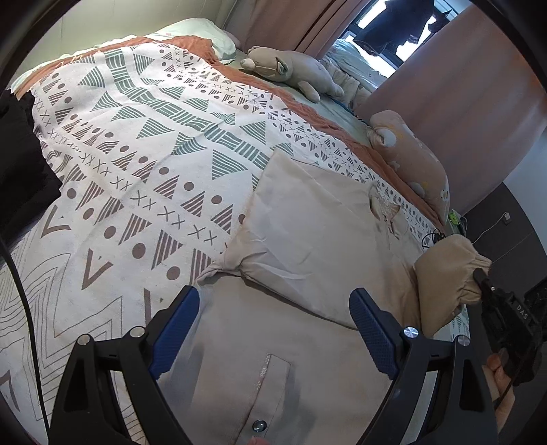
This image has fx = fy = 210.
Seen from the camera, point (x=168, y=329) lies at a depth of 7.5 cm.
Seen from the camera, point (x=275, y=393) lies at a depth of 16.5 cm.
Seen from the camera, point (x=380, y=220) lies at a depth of 46.2 cm.
